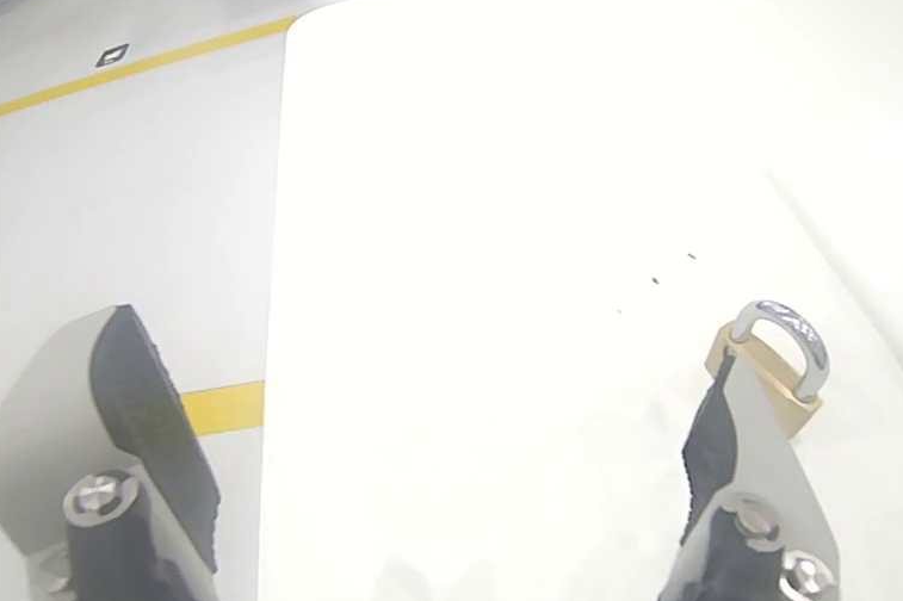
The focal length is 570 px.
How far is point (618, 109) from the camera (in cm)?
34.5
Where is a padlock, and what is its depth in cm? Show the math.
Position in the image: (795, 394)
Endpoints: (728, 323), (821, 397)
Span in pixels = √((821 − 728)² + (397 − 323)²) = 119 px
Physical span ≈ 4.1 cm
Depth = focal length × physical span / span in pixels = 570 × 4.1 / 119 = 19.6 cm
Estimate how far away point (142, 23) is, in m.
2.35
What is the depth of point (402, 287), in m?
0.31
